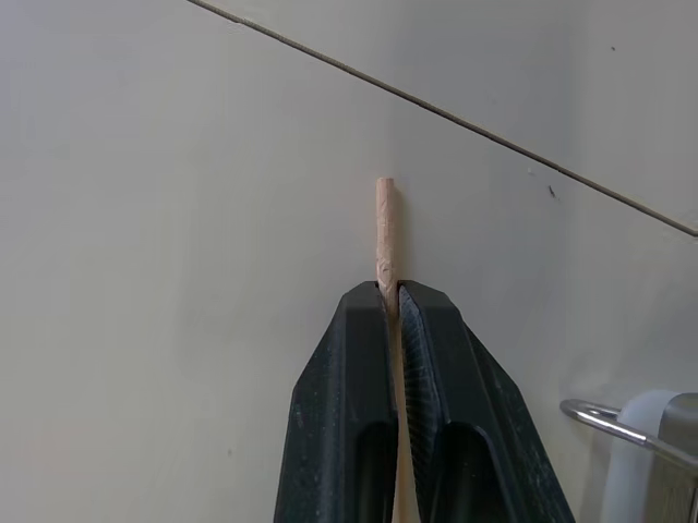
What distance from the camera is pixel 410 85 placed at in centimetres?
11.6

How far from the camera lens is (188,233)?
0.341 ft

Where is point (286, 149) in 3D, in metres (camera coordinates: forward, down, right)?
(0.109, -0.029, -0.016)

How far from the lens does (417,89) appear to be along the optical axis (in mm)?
116

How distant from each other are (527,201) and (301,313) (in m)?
0.07

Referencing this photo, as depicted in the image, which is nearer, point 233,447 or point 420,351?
point 420,351

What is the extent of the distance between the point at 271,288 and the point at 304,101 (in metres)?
0.05

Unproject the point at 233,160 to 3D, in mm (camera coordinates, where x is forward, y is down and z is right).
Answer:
(107, -26, -29)

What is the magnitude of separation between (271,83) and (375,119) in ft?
0.09

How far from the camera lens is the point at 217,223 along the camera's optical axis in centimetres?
10.5

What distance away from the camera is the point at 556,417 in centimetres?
11.3

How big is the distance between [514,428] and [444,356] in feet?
0.05

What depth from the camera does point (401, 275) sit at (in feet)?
0.36

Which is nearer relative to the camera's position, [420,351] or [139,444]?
[420,351]

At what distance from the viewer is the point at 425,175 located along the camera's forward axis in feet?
0.38

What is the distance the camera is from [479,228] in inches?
4.54

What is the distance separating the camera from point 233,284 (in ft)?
0.34

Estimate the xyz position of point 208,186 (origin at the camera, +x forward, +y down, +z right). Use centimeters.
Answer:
(10.6, -1.9, -3.4)

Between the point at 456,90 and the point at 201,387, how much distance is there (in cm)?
10.1

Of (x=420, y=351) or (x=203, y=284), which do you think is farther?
(x=203, y=284)

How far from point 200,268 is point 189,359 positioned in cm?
2.2
